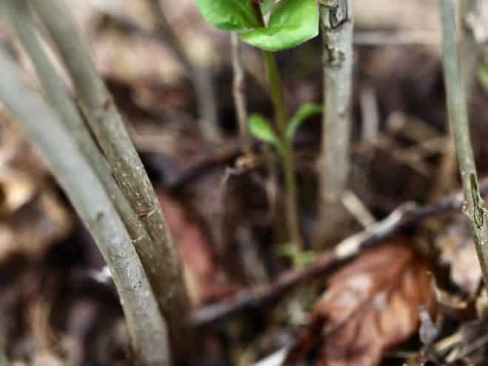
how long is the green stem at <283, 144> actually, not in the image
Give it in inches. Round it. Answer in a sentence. In the real world, the longest dimension of the green stem at <283, 144> is about 3 in.
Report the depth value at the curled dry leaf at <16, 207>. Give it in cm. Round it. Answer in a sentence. The z-distance from the camera to the curled dry leaf at <16, 207> is 36 cm.
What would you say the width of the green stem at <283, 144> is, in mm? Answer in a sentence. The width across the green stem at <283, 144> works out to 4 mm.
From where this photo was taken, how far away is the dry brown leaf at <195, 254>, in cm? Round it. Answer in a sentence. Looking through the camera, the dry brown leaf at <195, 254> is about 35 cm away.
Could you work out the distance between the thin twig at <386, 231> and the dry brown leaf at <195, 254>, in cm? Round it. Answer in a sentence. The direct distance between the thin twig at <386, 231> and the dry brown leaf at <195, 254> works out to 8 cm.
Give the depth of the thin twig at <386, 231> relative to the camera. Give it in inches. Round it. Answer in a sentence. Relative to the camera, the thin twig at <386, 231> sits at a depth of 12 in.
